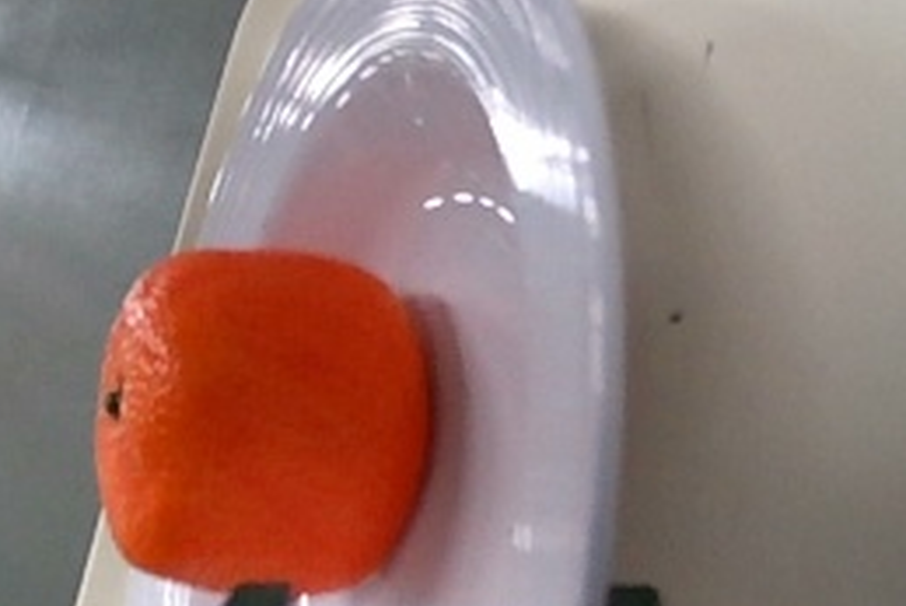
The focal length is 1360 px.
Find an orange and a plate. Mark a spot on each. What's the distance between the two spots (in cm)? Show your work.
Orange: at (260, 439), depth: about 23.6 cm
Plate: at (425, 124), depth: about 25.1 cm
Gap across the image: about 6.2 cm
Depth gap = 25.1 - 23.6 = 1.5 cm
Total distance = sqrt(gap across the image^2 + depth gap^2) = sqrt(6.2^2 + 1.5^2) = 6.4 cm
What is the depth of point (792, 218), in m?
0.207
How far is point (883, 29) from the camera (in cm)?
20.1
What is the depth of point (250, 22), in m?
0.405
